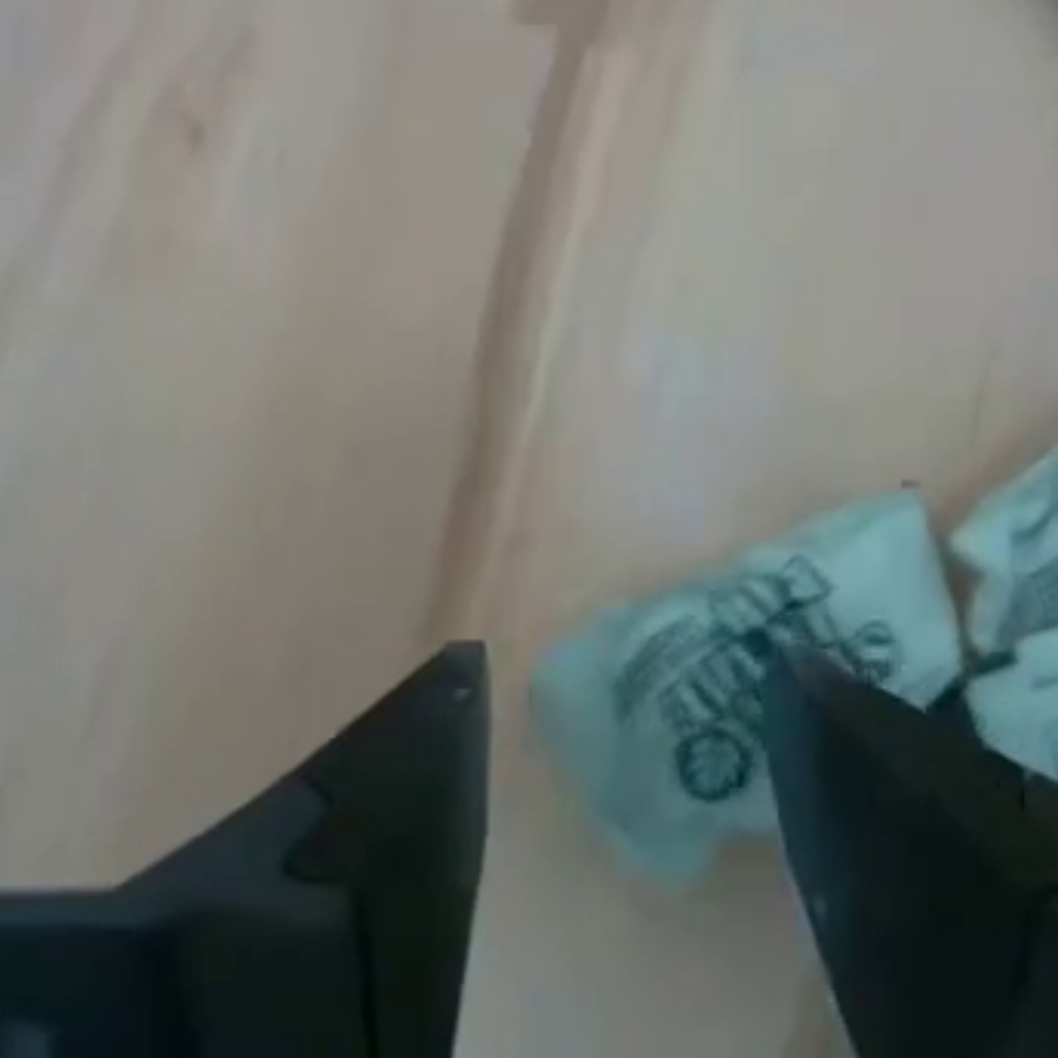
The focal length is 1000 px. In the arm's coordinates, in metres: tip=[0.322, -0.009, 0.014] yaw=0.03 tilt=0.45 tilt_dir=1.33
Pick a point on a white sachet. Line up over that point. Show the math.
White sachet: pixel (644, 687)
Where the gripper would land: (625, 684)
Offset right in the picture ≈ 0.003 m
Offset up in the picture ≈ 0.000 m
Picture right, in the arm's axes = (cos(yaw), sin(yaw)) = (cos(0.03), sin(0.03)) = (1.000, 0.030)
Picture up, in the arm's axes = (-sin(yaw), cos(yaw)) = (-0.030, 1.000)
Move = offset right · picture right + offset up · picture up = 0.003 · (1.000, 0.030) + 0.000 · (-0.030, 1.000) = (0.003, 0.000) m
Goal = tip + move = (0.322, -0.009) + (0.003, 0.000) = (0.325, -0.009) m
Length of the move = √(0.003² + 0.000²) = 0.003 m
Lined up before the move (within 0.02 m)? 0.003 < 0.02, so yes
